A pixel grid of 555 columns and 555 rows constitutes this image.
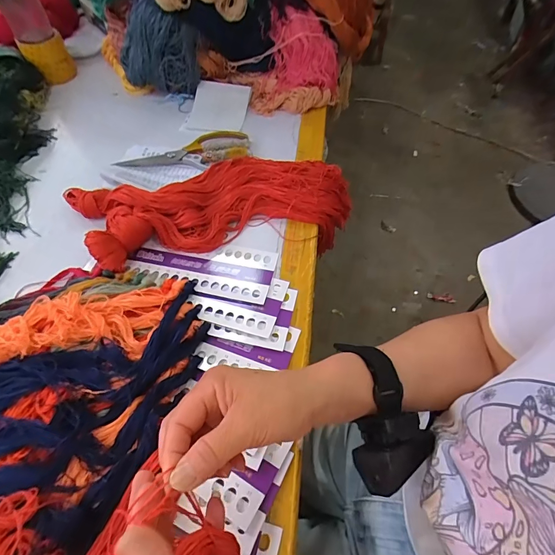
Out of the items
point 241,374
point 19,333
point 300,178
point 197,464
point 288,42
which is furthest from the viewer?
point 288,42

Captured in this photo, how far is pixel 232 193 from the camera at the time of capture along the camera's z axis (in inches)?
20.11

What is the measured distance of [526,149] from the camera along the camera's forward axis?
6.087 ft

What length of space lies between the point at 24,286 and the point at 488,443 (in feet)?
1.705

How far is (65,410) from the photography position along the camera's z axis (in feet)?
1.061

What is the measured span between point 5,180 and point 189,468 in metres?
0.558

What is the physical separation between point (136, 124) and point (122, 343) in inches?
18.03

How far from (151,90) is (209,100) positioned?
0.120 meters

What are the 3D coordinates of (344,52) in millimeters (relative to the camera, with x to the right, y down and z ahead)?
(142, -480, 744)

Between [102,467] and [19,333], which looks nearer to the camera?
[102,467]

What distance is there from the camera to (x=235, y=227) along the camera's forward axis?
50.6 centimetres

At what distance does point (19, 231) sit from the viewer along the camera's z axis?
506 millimetres

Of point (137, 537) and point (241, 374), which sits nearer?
point (137, 537)

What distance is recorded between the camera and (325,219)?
512 millimetres

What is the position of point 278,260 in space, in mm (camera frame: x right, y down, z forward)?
(2, -23, 475)

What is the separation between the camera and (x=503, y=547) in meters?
0.191

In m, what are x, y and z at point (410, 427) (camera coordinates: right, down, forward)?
(0.099, 0.112, 0.270)

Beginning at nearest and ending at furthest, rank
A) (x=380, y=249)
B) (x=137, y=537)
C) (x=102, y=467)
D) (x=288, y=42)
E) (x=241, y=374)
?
(x=137, y=537), (x=241, y=374), (x=102, y=467), (x=288, y=42), (x=380, y=249)

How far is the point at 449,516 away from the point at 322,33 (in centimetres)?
77.8

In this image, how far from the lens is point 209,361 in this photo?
0.393 meters

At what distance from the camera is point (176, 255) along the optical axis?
1.574ft

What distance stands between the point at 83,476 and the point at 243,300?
22.6 centimetres

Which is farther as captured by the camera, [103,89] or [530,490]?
[103,89]
